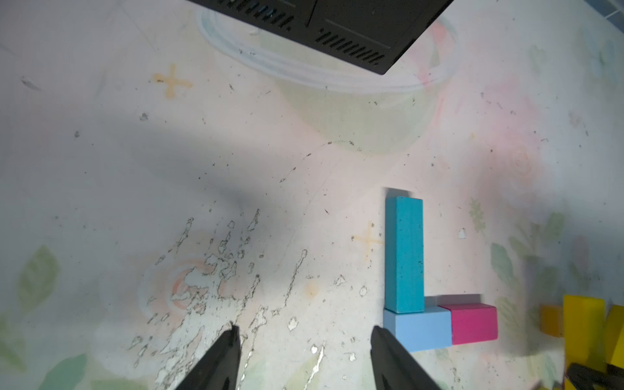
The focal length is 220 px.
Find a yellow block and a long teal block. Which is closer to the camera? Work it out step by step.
Yellow block: at (551, 313), depth ≈ 24.0 cm
Long teal block: at (404, 209), depth ≈ 18.3 cm
Comparison: 18.3 < 24.0
Answer: long teal block
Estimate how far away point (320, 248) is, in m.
0.172
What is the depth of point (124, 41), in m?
0.144
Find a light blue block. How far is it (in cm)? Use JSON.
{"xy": [423, 331], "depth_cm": 17.6}
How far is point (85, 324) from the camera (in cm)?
12.5
